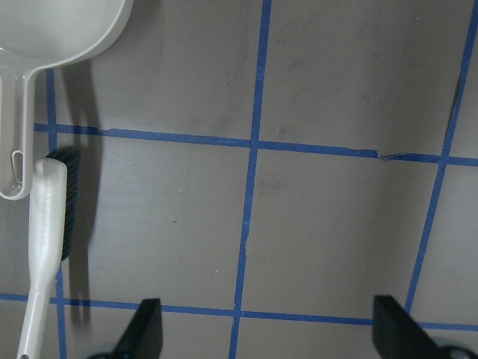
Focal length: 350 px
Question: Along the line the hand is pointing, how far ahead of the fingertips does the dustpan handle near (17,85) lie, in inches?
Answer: 7 inches

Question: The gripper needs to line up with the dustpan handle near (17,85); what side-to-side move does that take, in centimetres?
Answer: Left by 23 centimetres

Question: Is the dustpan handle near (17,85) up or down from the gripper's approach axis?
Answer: Up

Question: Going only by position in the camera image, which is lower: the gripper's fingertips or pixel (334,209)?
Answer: The gripper's fingertips

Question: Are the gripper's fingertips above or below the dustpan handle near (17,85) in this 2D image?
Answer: Below

